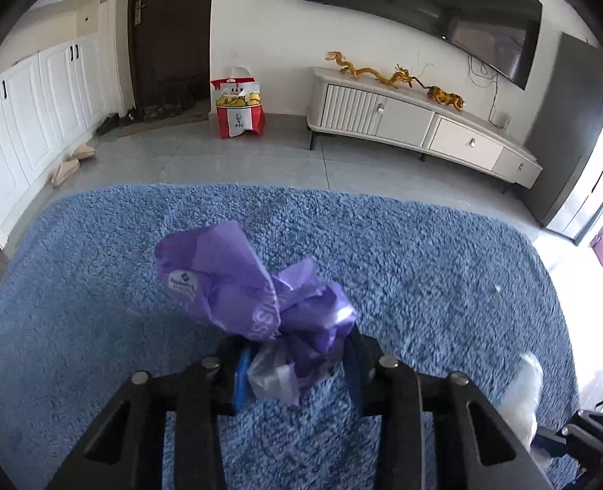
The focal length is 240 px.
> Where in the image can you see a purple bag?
[256, 294]
